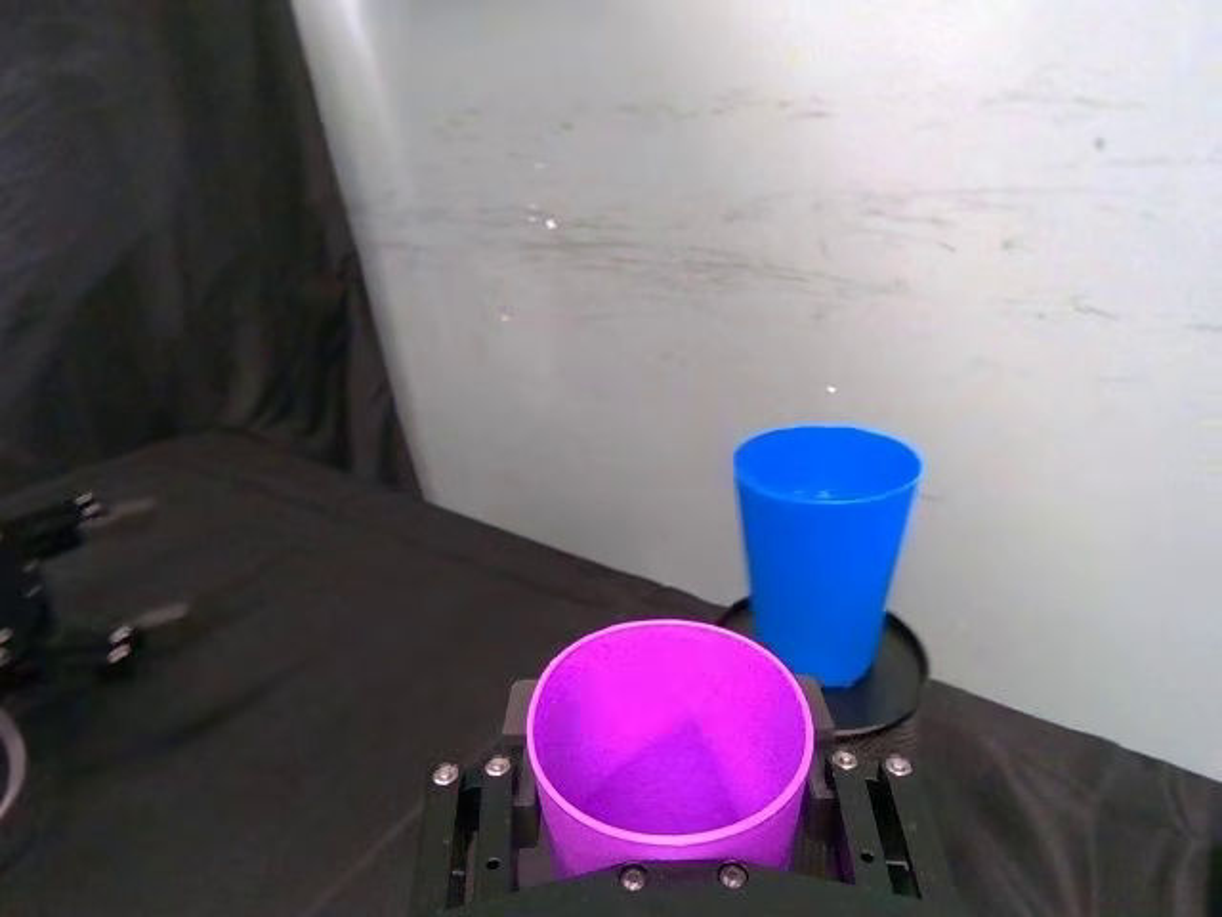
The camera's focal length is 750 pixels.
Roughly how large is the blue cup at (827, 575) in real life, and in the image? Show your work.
Actual size ≈ 9.6 cm
Edge pixels: (827, 425), (827, 686)
Apparent size = 686 − 425 = 261 px
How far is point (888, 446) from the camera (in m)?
0.268
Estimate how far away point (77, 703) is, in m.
0.430
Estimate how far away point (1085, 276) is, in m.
0.546
